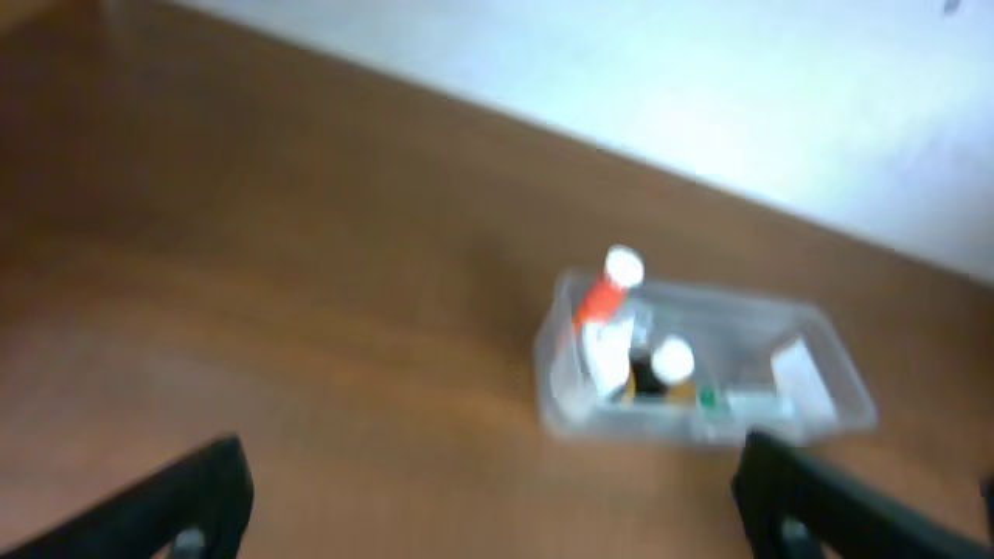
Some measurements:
the white cap @ (x=623, y=264) camera distance	43.6 centimetres.
the white cap @ (x=623, y=264) span across	3.5 centimetres.
